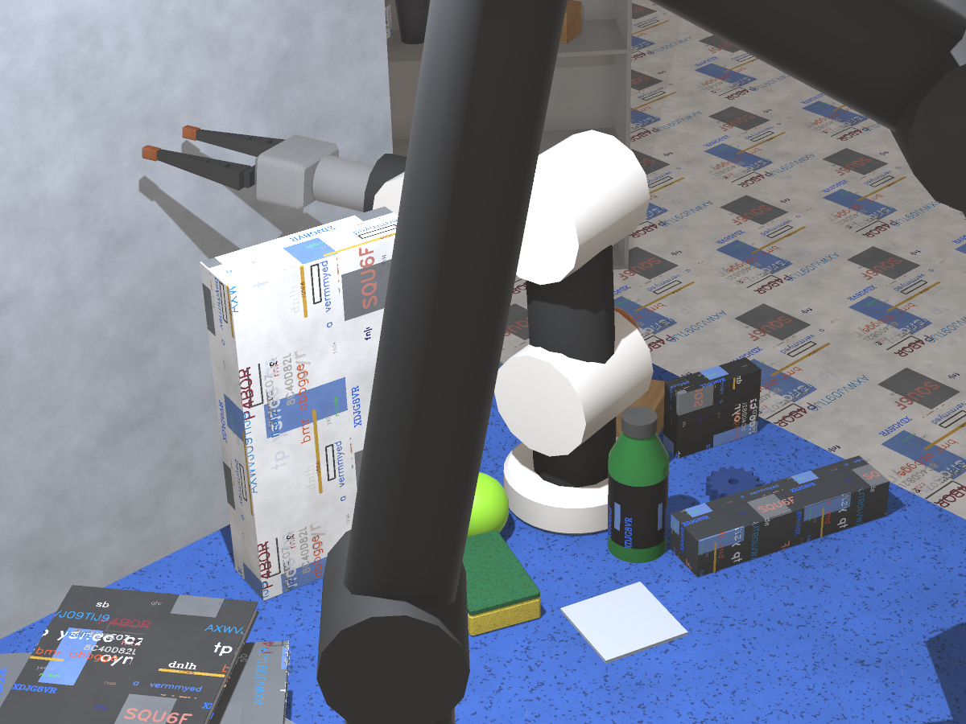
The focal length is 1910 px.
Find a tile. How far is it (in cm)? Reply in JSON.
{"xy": [623, 622], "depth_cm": 158.9}
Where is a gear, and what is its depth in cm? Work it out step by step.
Pixel: (729, 482)
Edges: (706, 487), (753, 472)
Size in the image = √((753 - 706)² + (487 - 472)²) = 49 px
Physical size ≈ 4.7 cm
Depth = focal length × physical size / size in the image = 1910 × 4.7 / 49 = 183.2 cm
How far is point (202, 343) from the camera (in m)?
2.091
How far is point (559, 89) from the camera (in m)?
3.665
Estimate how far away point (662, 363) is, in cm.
339.0
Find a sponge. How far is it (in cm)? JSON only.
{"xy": [497, 585], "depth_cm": 159.5}
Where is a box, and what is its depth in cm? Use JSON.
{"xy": [295, 388], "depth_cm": 155.2}
